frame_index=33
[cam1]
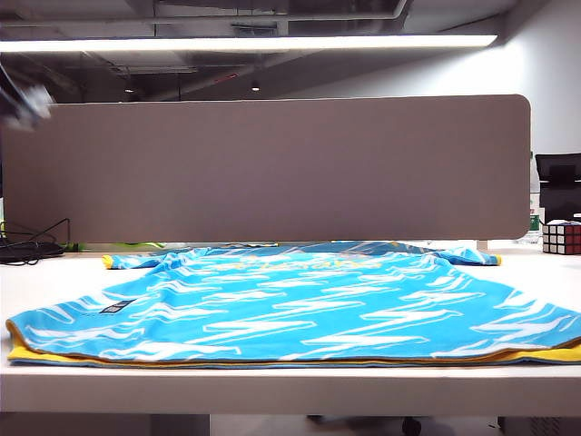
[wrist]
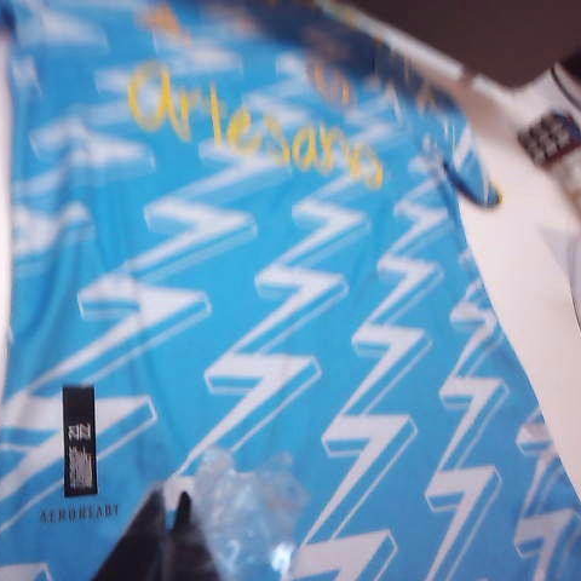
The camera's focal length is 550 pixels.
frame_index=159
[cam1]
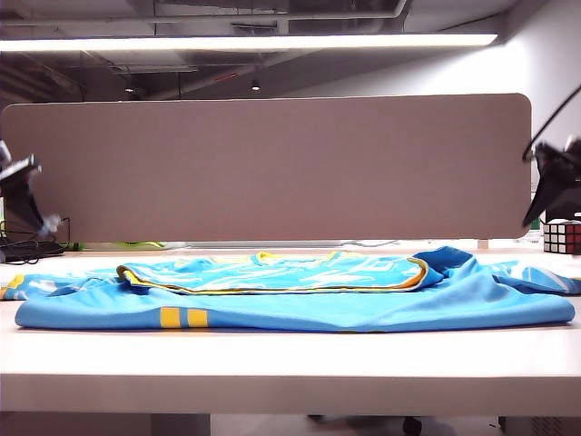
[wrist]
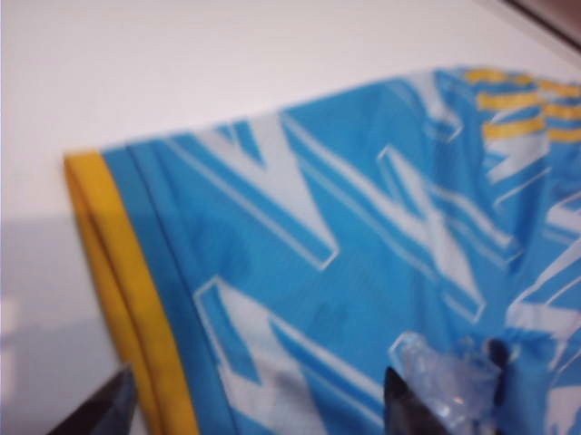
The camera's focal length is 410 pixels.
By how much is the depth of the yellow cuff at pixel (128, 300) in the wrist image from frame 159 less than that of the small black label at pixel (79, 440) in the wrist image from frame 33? 13.5 cm
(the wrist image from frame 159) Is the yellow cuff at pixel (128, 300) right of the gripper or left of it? left
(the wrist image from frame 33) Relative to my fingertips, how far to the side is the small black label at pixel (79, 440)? 6.5 cm to the left
